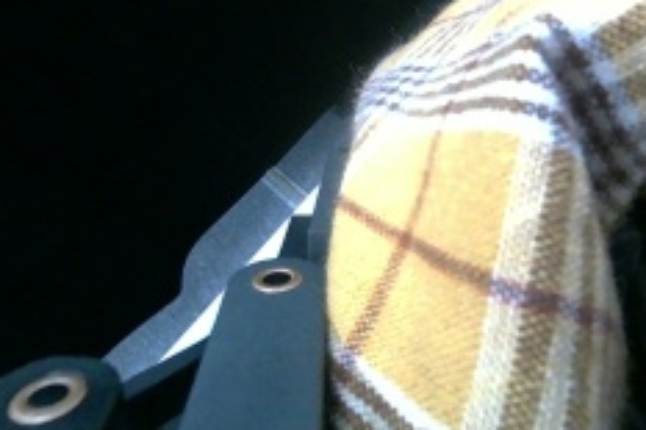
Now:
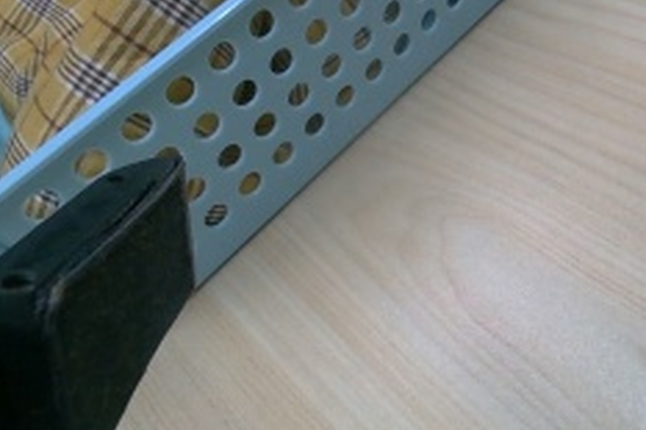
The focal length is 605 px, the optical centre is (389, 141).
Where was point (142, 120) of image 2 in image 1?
out of view
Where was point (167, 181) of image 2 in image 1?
on the gripper
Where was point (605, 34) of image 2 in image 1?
out of view
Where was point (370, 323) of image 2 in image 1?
out of view
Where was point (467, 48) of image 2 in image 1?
out of view
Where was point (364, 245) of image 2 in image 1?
out of view
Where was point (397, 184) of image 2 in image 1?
out of view
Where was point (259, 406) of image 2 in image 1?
out of view
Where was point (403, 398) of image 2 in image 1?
out of view
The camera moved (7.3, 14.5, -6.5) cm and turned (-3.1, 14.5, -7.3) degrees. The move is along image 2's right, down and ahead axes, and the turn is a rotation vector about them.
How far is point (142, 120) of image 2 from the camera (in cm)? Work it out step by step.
Match in image 1: out of view, so can't triangulate
Depth: about 17.0 cm
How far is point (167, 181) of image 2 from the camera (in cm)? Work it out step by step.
Match in image 1: it moves with the camera, so can't triangulate
Depth: about 8.6 cm
